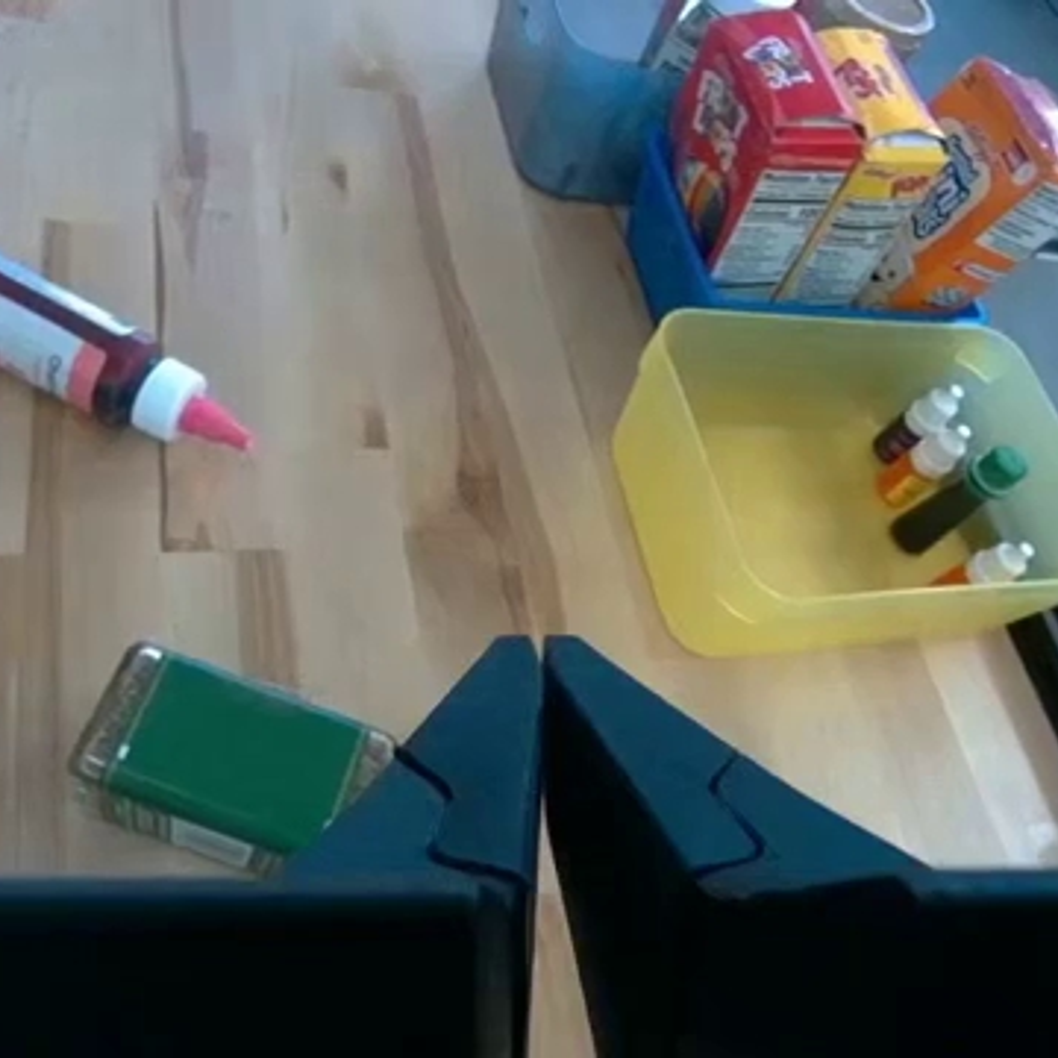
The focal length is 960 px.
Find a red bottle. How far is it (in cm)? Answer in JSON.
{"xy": [24, 324], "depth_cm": 32.3}
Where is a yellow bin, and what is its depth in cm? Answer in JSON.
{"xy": [771, 392], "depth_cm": 42.2}
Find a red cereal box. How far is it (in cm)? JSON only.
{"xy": [771, 136], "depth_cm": 35.2}
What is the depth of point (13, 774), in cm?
28.3
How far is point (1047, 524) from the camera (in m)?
0.39
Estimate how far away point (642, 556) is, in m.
0.39
